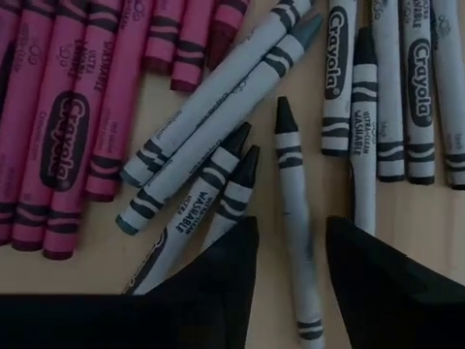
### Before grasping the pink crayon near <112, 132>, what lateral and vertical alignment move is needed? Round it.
Left: 5 centimetres, up: 3 centimetres

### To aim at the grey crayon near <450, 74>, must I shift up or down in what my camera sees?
Up

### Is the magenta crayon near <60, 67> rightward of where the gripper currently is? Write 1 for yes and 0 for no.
0

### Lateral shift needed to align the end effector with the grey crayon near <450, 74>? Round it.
Right: 5 centimetres

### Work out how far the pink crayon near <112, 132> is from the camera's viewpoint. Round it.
About 9 centimetres

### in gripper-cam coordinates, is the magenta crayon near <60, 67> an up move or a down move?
Up

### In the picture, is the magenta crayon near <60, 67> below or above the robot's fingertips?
Above

